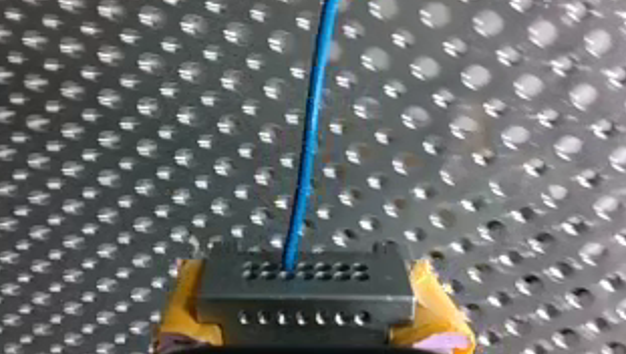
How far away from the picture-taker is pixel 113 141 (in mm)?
292

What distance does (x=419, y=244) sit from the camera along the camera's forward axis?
0.880 ft

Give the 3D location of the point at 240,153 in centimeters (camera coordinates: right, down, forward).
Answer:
(-3.3, -1.1, 27.7)

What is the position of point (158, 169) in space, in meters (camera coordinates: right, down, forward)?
(-0.075, -0.003, 0.291)

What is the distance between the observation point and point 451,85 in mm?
245

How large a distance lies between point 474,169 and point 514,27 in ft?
0.189

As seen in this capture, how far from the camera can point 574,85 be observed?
234mm

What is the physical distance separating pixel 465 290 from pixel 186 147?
5.63 inches

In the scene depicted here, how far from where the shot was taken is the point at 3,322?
346mm

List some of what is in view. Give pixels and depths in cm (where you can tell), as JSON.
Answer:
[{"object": "connector", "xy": [306, 290], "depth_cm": 11.5}, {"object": "blue cable", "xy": [317, 97]}]

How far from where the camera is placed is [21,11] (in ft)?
0.930

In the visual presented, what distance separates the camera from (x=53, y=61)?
0.288m

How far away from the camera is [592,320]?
0.852 feet

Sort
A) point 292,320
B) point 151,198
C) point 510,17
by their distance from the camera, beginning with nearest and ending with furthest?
point 292,320
point 510,17
point 151,198

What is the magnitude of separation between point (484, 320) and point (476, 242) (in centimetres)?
3.8

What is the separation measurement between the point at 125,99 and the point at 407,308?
0.209 m

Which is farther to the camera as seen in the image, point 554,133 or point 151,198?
point 151,198

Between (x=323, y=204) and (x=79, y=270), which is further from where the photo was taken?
(x=79, y=270)
